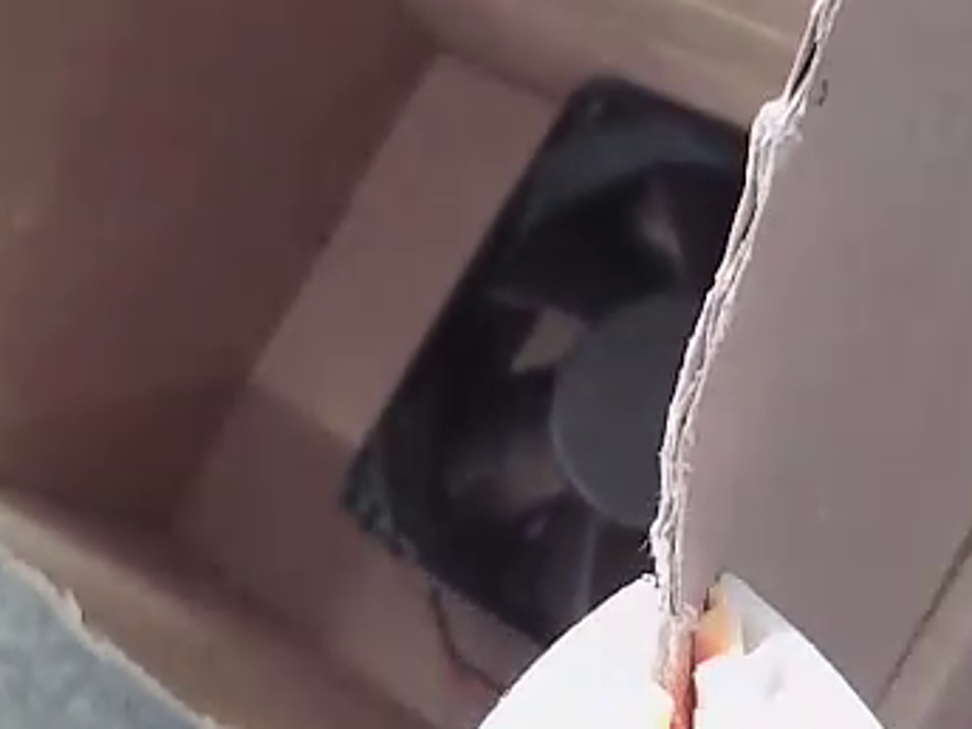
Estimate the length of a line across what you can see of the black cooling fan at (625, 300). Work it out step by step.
True size ~ 9.2 cm
Edges: (456, 588), (727, 128)
Size in pixels = sqrt((727 - 456)**2 + (588 - 128)**2) = 534 px
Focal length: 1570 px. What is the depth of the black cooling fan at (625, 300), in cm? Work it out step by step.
Distance from the camera = focal length * true size / size in pixels = 1570 * 9.2 / 534 = 27.0 cm
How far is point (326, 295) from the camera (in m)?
0.321
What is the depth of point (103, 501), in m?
0.296
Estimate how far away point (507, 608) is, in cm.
27.0
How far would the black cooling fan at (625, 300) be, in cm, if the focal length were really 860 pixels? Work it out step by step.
Distance from the camera = focal length * true size / size in pixels = 860 * 9.2 / 534 = 14.8 cm
